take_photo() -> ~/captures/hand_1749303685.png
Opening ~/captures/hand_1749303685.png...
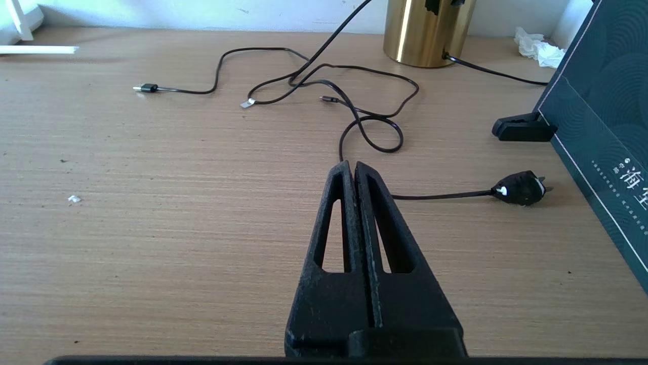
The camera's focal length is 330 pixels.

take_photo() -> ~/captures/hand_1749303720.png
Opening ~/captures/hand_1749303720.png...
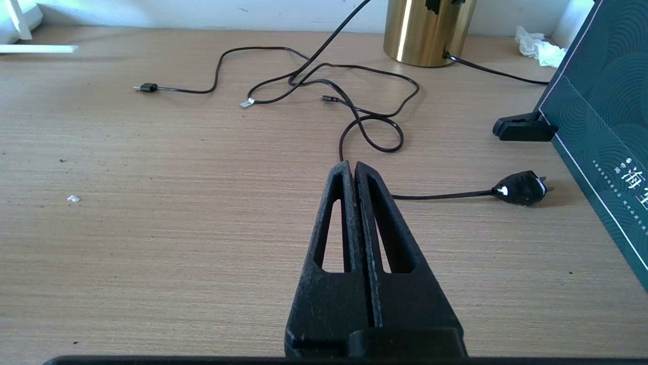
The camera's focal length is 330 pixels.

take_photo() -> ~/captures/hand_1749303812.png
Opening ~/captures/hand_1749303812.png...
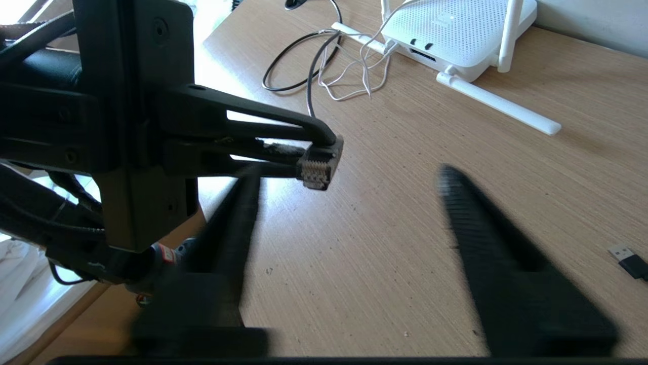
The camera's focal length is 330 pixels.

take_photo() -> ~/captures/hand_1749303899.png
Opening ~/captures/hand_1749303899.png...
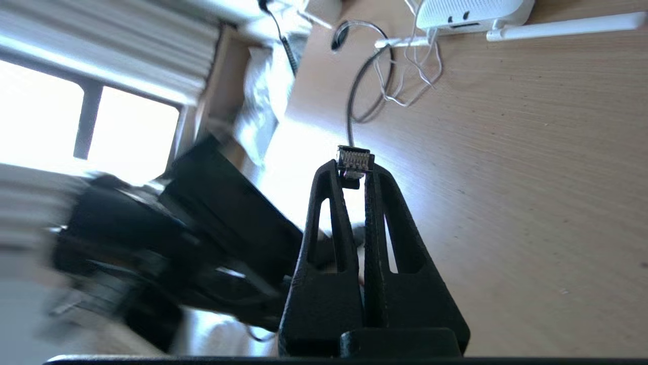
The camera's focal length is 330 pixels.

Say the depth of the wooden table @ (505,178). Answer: Around 15 inches.
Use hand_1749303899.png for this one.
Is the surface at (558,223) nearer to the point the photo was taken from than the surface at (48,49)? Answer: yep
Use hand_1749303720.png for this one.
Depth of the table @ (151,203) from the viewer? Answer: About 12 inches from the camera.
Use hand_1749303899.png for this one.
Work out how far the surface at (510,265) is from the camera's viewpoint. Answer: 14 inches, roughly.
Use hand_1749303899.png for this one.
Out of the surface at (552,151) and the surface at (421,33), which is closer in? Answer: The surface at (552,151) is nearer the lens.
